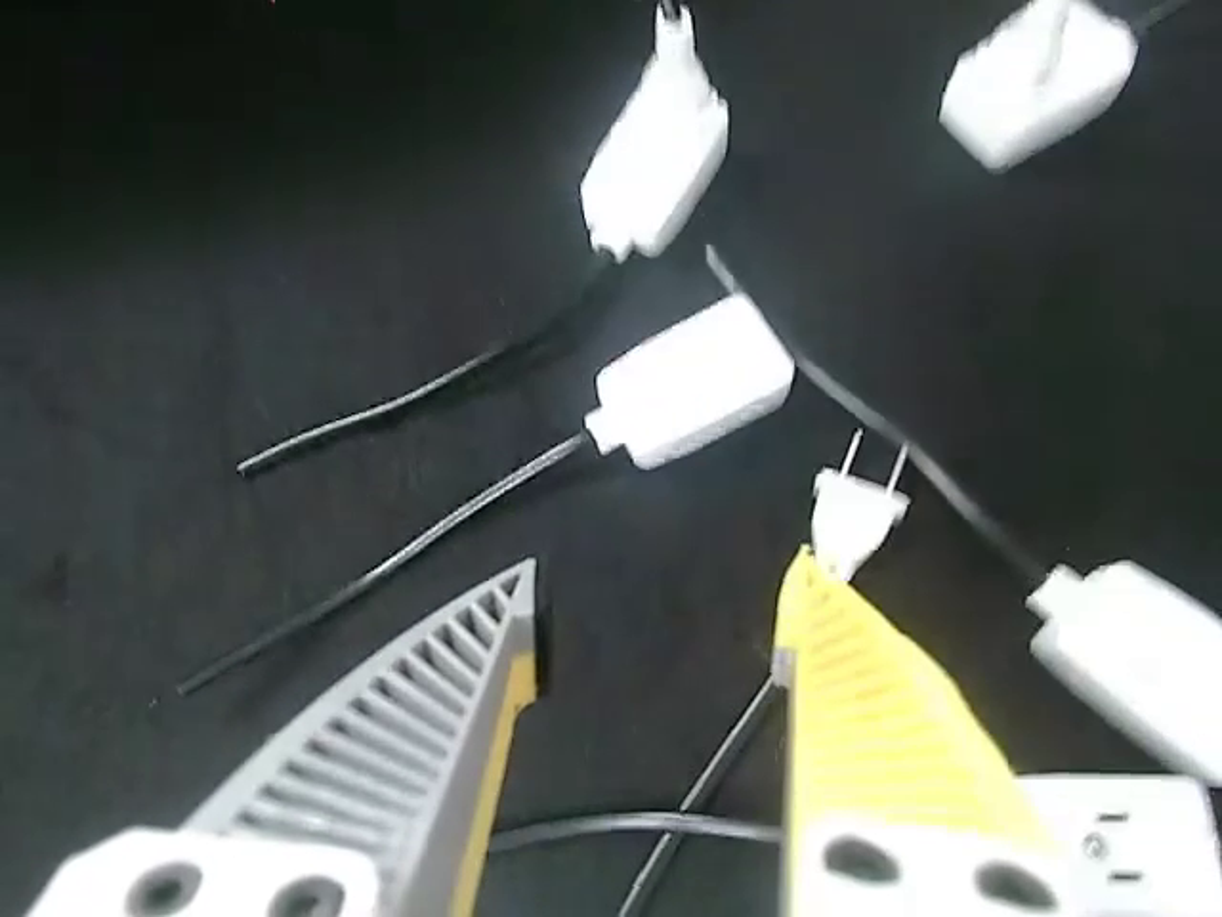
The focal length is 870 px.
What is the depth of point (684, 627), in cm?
23.2
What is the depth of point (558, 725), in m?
0.23
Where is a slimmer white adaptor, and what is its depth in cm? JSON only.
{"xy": [655, 142], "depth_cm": 25.6}
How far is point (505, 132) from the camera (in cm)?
29.0
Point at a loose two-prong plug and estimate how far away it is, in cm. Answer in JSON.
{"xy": [860, 507], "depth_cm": 22.7}
